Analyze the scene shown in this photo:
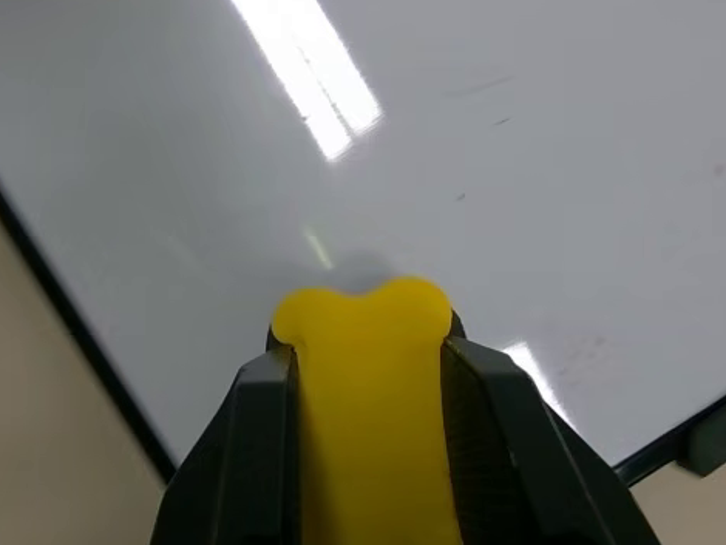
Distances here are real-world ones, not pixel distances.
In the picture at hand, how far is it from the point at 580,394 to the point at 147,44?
0.111 meters

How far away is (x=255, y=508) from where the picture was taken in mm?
61

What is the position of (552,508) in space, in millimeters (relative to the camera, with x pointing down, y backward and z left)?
(24, -63, -20)

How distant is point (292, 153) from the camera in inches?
4.88

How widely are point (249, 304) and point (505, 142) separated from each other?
6.1 cm

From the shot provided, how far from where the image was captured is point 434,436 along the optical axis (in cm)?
9.0

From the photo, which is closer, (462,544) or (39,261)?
(462,544)

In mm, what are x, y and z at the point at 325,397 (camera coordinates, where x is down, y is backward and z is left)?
(19, -91, 6)

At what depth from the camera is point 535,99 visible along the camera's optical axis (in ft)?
0.425

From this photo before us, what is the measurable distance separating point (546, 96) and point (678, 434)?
0.073 meters

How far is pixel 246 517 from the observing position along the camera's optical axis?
0.196 feet

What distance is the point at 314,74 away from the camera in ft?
0.412

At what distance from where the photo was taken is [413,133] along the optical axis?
12.7 centimetres

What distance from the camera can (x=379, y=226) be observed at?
12.5 cm

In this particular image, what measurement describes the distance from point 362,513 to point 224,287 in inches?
2.11

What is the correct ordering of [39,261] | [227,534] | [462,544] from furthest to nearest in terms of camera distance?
1. [39,261]
2. [462,544]
3. [227,534]

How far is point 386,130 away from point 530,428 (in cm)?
7.4

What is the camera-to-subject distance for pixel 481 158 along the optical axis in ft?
0.419

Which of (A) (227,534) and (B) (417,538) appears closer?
(A) (227,534)

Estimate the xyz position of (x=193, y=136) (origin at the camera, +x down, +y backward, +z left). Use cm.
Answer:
(-2.7, -12.2, 3.4)

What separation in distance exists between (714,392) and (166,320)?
10.9cm

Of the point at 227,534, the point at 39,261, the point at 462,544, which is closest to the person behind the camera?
the point at 227,534
